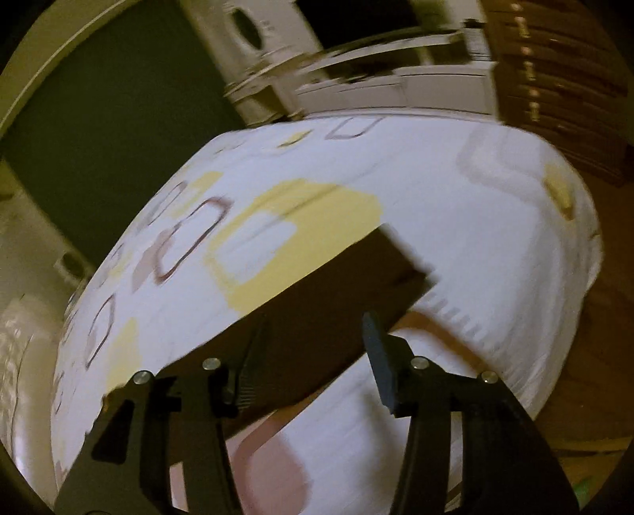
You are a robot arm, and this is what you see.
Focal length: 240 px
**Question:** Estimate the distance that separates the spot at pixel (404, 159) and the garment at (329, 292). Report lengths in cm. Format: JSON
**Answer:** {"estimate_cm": 19.9}

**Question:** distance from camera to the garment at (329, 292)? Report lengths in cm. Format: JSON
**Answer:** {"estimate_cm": 21.0}

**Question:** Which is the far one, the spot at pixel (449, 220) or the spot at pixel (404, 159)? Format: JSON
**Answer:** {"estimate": "spot at pixel (404, 159)"}

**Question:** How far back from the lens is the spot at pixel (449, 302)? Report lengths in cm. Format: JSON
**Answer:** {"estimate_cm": 15.3}

